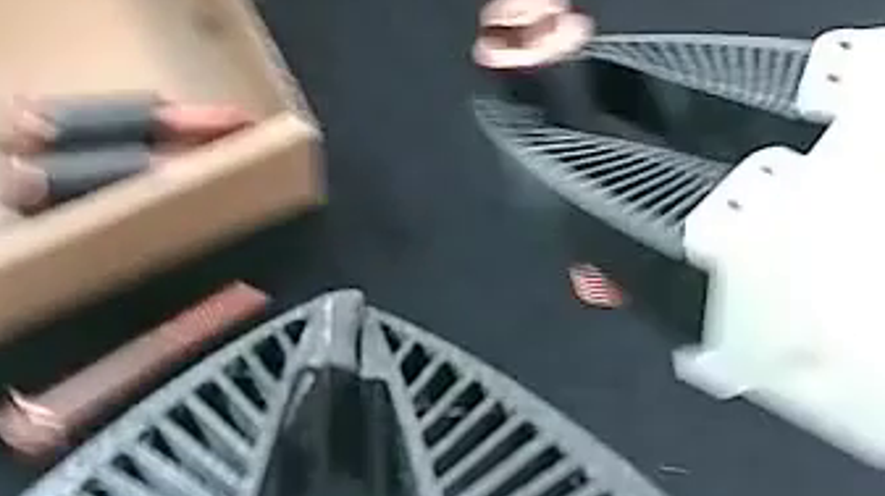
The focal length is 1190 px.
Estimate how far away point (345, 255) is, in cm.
36.2
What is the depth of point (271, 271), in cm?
35.7
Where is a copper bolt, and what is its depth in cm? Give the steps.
Position in the image: (45, 421)
Edge pixels: (0, 440), (263, 309)
Size in the image = sqrt((263 - 0)^2 + (440 - 309)^2) = 294 px
True size: about 7.8 cm
Distance = focal length * true size / size in the image = 1190 * 7.8 / 294 = 31.6 cm
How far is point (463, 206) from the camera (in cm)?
37.6
